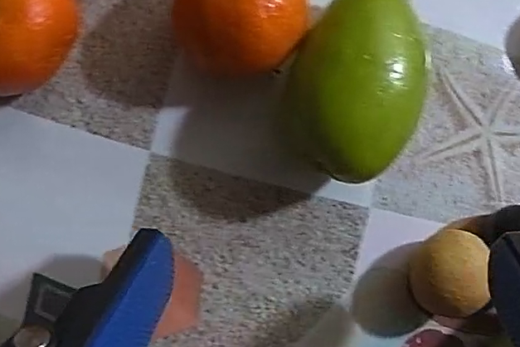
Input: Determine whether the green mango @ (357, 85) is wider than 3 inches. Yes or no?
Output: No.
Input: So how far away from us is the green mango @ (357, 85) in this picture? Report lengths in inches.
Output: 5
